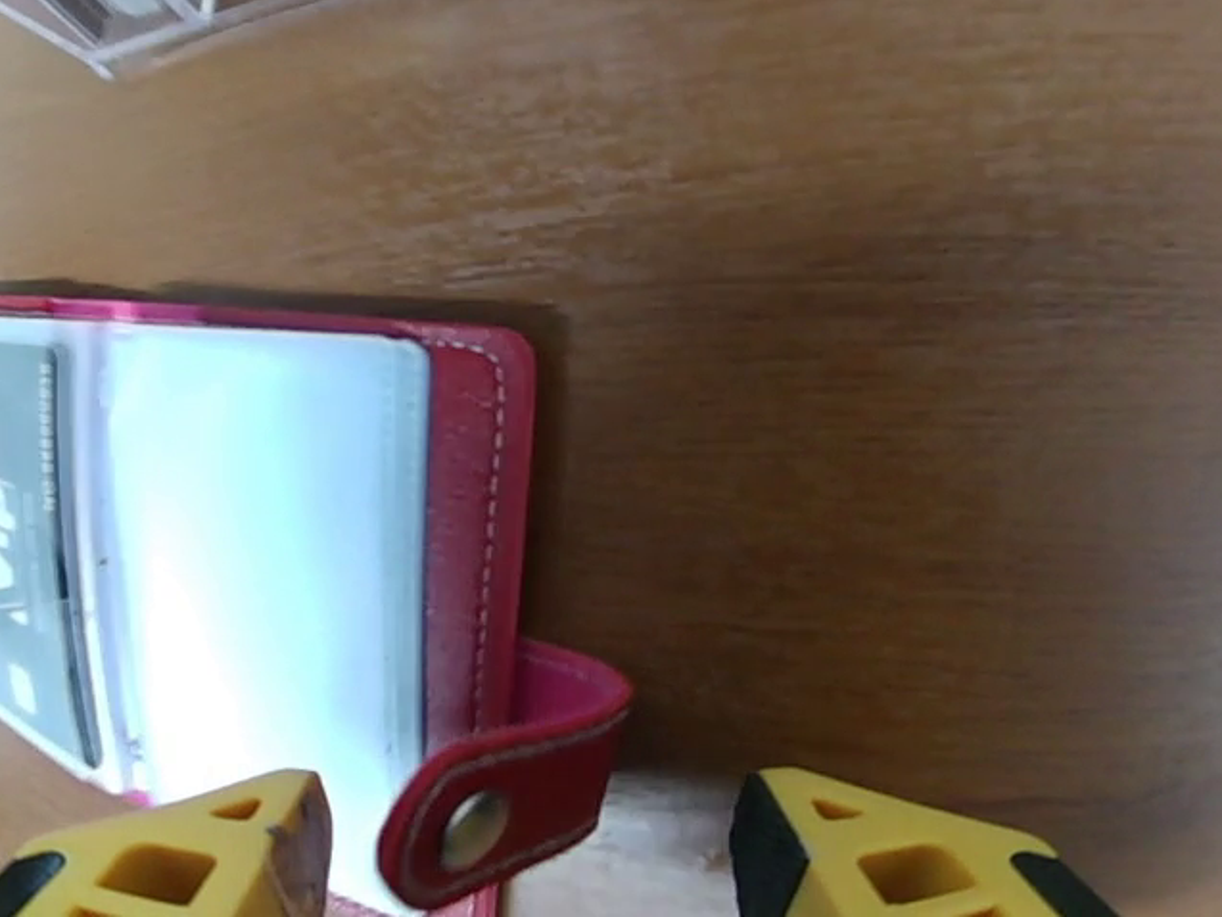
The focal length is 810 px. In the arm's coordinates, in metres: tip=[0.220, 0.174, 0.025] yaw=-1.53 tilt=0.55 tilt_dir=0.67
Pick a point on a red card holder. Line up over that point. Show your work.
Red card holder: at (530, 745)
Spot straight below the gripper: (581, 783)
Offset right in the image: about -0.004 m
Offset up in the image: about 0.009 m
Image right, in the arm's axes = (cos(yaw), sin(yaw)) = (cos(-1.53), sin(-1.53)) = (0.041, -0.999)
Image up, in the arm's axes = (-sin(yaw), cos(yaw)) = (0.999, 0.041)
Move = offset right * image right + offset up * image up = -0.004 * (0.041, -0.999) + 0.009 * (0.999, 0.041) = (0.009, 0.004) m
New position = tip + move = (0.220, 0.174) + (0.009, 0.004) = (0.229, 0.178) m
Distance to move = sqrt(0.009^2 + 0.004^2) = 0.010 m
Lined up already (within 0.02 m)? 0.010 < 0.02, so yes
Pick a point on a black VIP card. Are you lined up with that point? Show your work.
Black VIP card: at (8, 472)
Spot straight below the gripper: (581, 783)
Offset right in the image: about -0.125 m
Offset up in the image: about 0.030 m
Image right, in the arm's axes = (cos(yaw), sin(yaw)) = (cos(-1.53), sin(-1.53)) = (0.041, -0.999)
Image up, in the arm's axes = (-sin(yaw), cos(yaw)) = (0.999, 0.041)
Move = offset right * image right + offset up * image up = -0.125 * (0.041, -0.999) + 0.030 * (0.999, 0.041) = (0.025, 0.126) m
New position = tip + move = (0.220, 0.174) + (0.025, 0.126) = (0.245, 0.300) m
Distance to move = sqrt(0.025^2 + 0.126^2) = 0.128 m
Lined up (within 0.02 m)? 0.128 >= 0.02, so no
